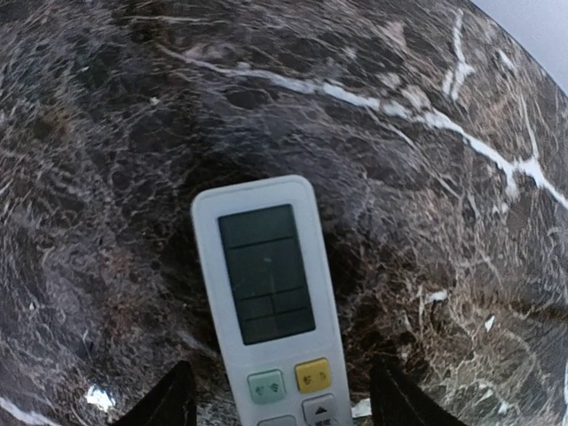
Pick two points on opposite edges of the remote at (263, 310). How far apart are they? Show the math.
True size ~ 3.5 cm
Edge pixels: (213, 320), (334, 297)
Size in pixels = sqrt((334 - 213)**2 + (320 - 297)**2) = 123 px
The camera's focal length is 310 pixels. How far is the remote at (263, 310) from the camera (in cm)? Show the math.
Distance from the camera = focal length * true size / size in pixels = 310 * 3.5 / 123 = 8.8 cm
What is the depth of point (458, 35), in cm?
12.4
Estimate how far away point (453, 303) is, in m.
0.110
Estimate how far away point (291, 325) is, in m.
0.082
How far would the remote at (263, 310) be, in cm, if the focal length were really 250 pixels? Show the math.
Distance from the camera = focal length * true size / size in pixels = 250 * 3.5 / 123 = 7.1 cm
